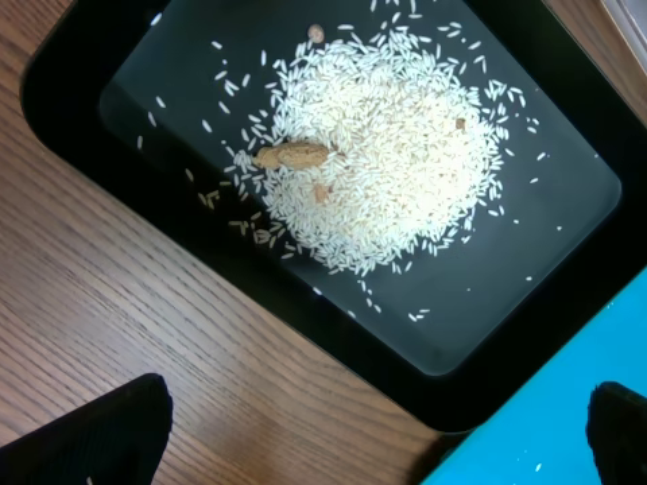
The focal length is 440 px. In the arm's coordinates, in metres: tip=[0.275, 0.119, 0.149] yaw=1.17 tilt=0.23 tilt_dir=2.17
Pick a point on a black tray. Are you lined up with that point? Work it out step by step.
Black tray: pixel (450, 364)
Where the gripper would land: (344, 234)
Offset right in the picture ≈ 0.066 m
Offset up in the picture ≈ -0.086 m
Picture right, in the arm's axes = (cos(yaw), sin(yaw)) = (cos(1.17), sin(1.17)) = (0.390, 0.921)
Picture up, in the arm's axes = (-sin(yaw), cos(yaw)) = (-0.921, 0.390)
Move = offset right × picture right + offset up × picture up = 0.066 × (0.390, 0.921) + (-0.086) × (-0.921, 0.390) = (0.105, 0.027) m
Target = tip + move = (0.275, 0.119) + (0.105, 0.027) = (0.380, 0.146) m
Distance to move = √(0.105² + 0.027²) = 0.108 m
Lined up (within 0.02 m)? 0.108 ≥ 0.02, so no
